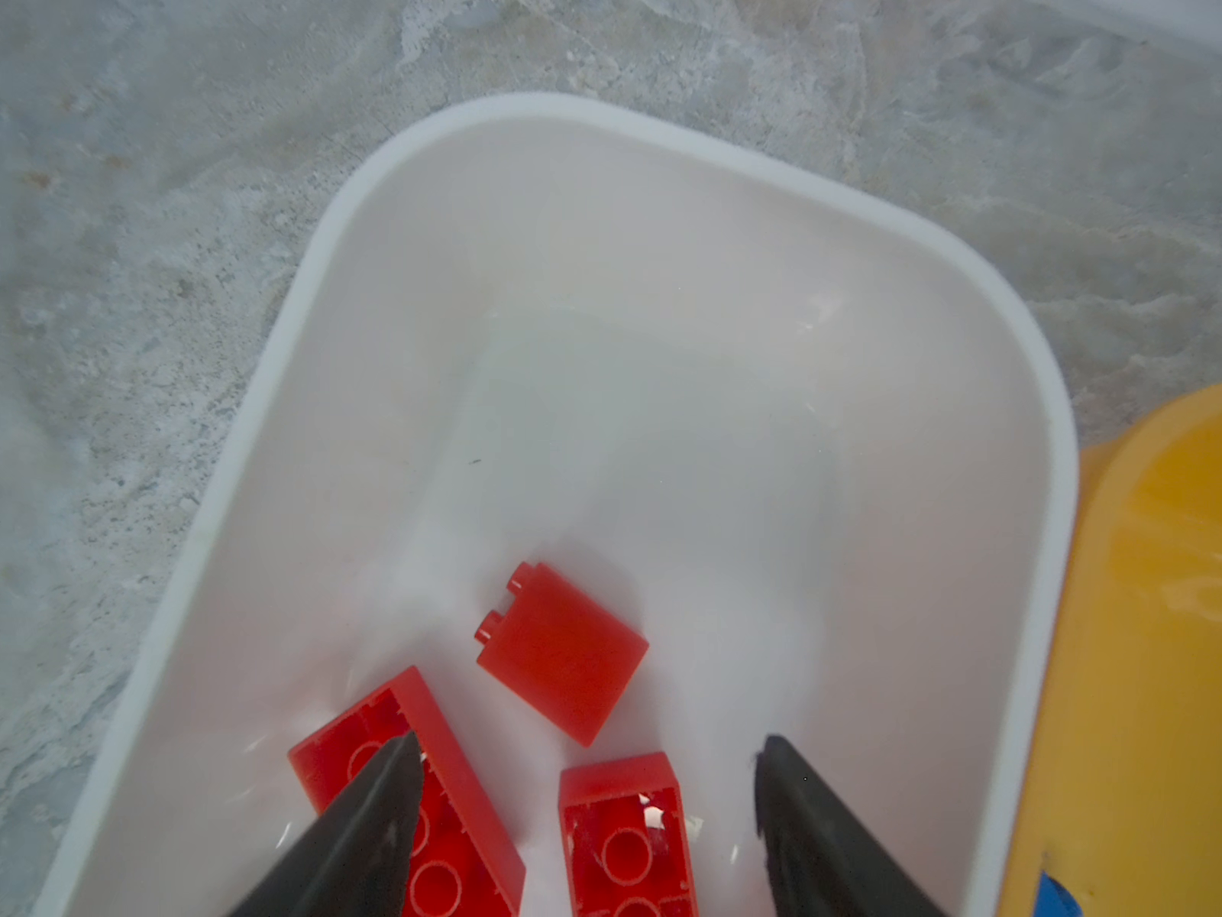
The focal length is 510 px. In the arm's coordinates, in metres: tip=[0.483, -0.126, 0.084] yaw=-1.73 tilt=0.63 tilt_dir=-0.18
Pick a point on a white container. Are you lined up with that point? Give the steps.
White container: at (658, 134)
Where the gripper would land if lowered straight down: (579, 698)
Offset right in the picture ≈ 0.016 m
Offset up in the picture ≈ 0.119 m
Picture right, in the arm's axes = (cos(yaw), sin(yaw)) = (cos(-1.73), sin(-1.73)) = (-0.159, -0.987)
Picture up, in the arm's axes = (-sin(yaw), cos(yaw)) = (0.987, -0.159)
Move = offset right * picture right + offset up * picture up = 0.016 * (-0.159, -0.987) + 0.119 * (0.987, -0.159) = (0.115, -0.035) m
Target = tip + move = (0.483, -0.126) + (0.115, -0.035) = (0.598, -0.161) m
Length of the move = sqrt(0.115^2 + (-0.035)^2) = 0.120 m
Lined up (within 0.02 m)? 0.120 >= 0.02, so no
